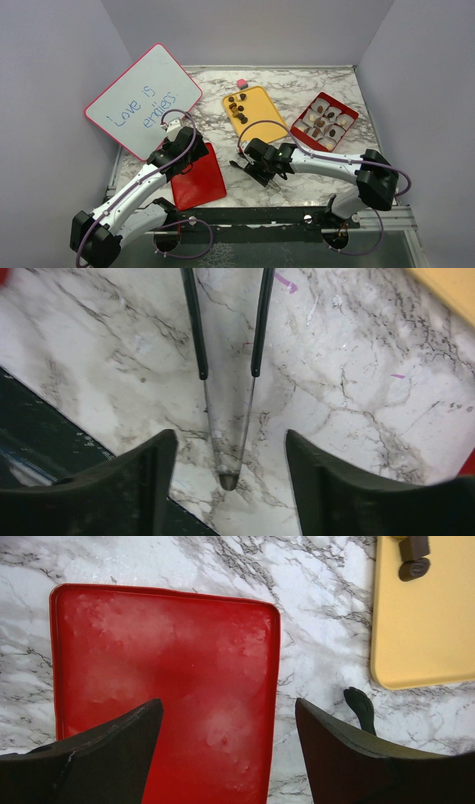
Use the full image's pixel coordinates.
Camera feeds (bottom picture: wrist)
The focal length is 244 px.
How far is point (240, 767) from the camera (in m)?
0.269
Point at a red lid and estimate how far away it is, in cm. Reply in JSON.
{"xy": [167, 664], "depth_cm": 23.1}
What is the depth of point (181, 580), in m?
0.225
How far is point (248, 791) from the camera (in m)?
0.276
